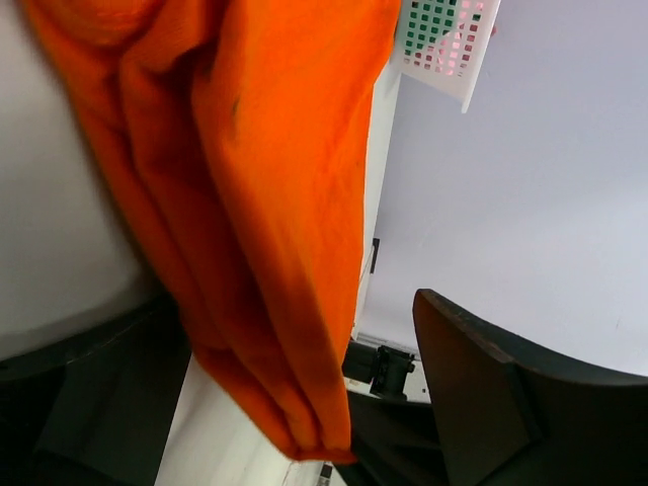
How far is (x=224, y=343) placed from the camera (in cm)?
12.5

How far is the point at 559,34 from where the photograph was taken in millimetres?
606

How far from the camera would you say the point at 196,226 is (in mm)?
99

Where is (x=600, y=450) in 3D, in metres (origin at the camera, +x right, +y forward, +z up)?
(0.041, 0.057, -0.029)

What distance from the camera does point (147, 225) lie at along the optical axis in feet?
0.323

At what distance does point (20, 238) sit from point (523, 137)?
0.782 m

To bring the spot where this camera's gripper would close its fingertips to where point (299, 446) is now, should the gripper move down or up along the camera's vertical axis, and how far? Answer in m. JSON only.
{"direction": "down", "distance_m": 0.062}

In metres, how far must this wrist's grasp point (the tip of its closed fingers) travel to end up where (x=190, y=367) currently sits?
0.058

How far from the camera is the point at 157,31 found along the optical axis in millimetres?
74

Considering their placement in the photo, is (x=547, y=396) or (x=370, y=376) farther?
(x=370, y=376)

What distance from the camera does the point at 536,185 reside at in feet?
2.439

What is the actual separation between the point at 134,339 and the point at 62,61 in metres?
0.064

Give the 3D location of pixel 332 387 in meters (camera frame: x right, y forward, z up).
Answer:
(0.004, 0.133, -0.047)

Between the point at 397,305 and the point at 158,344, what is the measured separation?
0.936 meters

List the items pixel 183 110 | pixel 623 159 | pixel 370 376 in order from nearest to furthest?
pixel 183 110 → pixel 370 376 → pixel 623 159

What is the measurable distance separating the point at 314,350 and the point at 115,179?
0.071 meters

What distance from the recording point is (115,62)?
0.078 metres

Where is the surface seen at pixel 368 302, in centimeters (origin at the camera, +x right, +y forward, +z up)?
(12.6, 103.3, -13.8)

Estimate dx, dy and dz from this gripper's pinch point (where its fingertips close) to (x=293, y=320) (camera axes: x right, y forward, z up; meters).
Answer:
(-0.002, -0.039, -0.003)

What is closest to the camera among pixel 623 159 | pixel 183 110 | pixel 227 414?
pixel 183 110

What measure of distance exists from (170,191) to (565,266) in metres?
0.892

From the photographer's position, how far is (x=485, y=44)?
410 mm

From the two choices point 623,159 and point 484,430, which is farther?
point 623,159

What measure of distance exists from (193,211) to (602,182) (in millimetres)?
820

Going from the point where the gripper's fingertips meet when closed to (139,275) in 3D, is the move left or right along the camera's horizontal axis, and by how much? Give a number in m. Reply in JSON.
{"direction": "left", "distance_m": 0.047}

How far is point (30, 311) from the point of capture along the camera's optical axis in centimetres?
8.2

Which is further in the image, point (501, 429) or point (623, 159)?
point (623, 159)
